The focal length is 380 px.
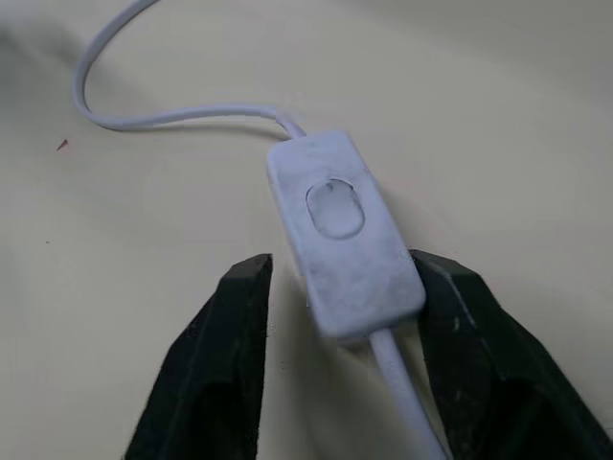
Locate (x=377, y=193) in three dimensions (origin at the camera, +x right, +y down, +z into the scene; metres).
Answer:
(0.020, -0.009, 0.097)

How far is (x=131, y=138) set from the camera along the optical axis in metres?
0.161

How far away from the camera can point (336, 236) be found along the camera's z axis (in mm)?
92

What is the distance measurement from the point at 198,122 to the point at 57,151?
6.7 centimetres

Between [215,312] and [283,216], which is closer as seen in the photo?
[215,312]

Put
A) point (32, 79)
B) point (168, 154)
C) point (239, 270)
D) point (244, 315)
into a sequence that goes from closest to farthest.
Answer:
point (244, 315), point (239, 270), point (168, 154), point (32, 79)

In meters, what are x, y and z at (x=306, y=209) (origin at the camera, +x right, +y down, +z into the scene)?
(0.001, -0.005, 0.094)

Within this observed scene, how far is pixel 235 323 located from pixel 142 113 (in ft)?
0.442

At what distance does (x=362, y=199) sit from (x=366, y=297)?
2.6cm

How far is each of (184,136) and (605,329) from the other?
5.99 inches

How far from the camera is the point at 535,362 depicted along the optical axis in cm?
6.4

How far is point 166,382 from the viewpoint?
63 millimetres

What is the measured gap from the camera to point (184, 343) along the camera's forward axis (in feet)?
0.224

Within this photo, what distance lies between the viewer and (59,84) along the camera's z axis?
193 mm

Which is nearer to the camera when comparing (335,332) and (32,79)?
(335,332)

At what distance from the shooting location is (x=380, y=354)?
8.3 centimetres

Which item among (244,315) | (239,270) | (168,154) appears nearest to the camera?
(244,315)

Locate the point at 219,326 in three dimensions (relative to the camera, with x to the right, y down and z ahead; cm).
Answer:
(-1.5, 1.7, 6.8)

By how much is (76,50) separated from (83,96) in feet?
0.144

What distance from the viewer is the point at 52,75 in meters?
0.198

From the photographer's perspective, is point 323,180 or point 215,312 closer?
point 215,312

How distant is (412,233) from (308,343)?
45 mm

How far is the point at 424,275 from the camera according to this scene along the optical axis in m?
0.085
